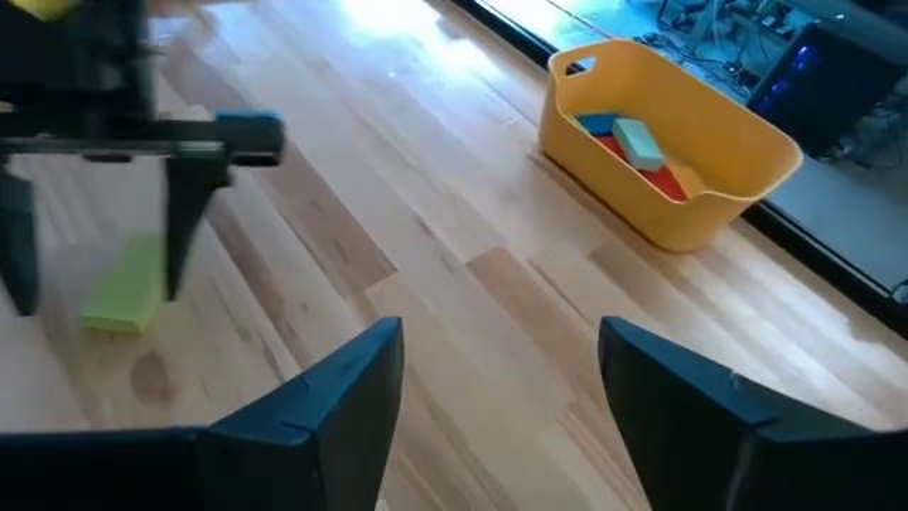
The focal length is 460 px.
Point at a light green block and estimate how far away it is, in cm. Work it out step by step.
Location: (128, 293)
Endpoints: (109, 272), (159, 309)
Size in pixels = √((159 − 109)² + (309 − 272)²) = 62 px
Actual size ≈ 3.4 cm
Distance = focal length × actual size ÷ size in pixels = 460 × 3.4 ÷ 62 = 25.2 cm
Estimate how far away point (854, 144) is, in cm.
233.9
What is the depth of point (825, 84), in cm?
219.1
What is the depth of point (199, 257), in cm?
29.1
